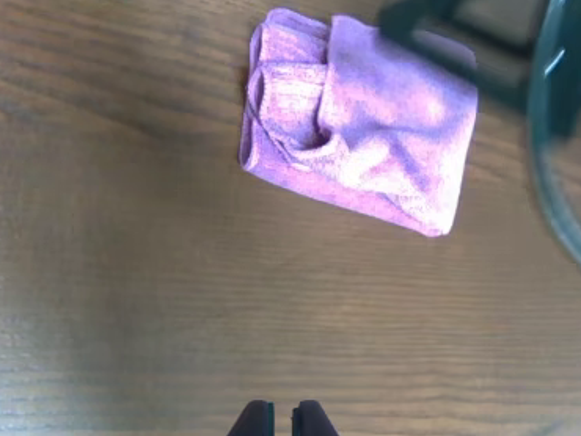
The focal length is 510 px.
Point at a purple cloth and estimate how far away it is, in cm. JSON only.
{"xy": [360, 116], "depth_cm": 29.8}
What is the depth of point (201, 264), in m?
0.286
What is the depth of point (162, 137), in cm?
29.2
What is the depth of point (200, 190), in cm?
29.4
